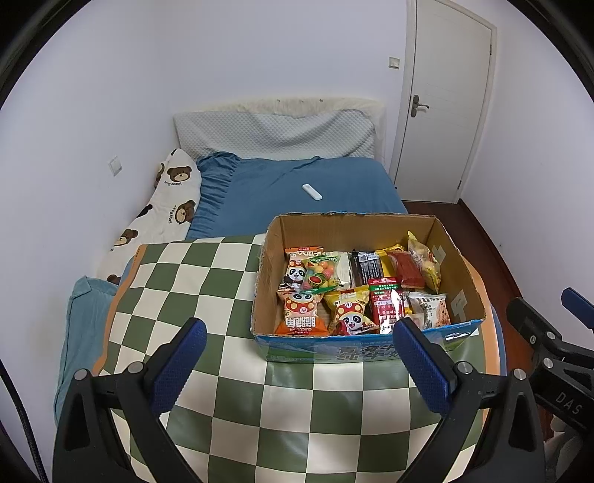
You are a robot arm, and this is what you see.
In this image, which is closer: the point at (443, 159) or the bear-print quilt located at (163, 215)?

bear-print quilt located at (163, 215)

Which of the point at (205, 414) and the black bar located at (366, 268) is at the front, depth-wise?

point at (205, 414)

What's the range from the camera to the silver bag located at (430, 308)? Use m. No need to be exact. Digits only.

0.32

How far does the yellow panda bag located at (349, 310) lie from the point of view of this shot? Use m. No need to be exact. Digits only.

0.34

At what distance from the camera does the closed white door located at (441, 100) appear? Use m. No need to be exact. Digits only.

1.22

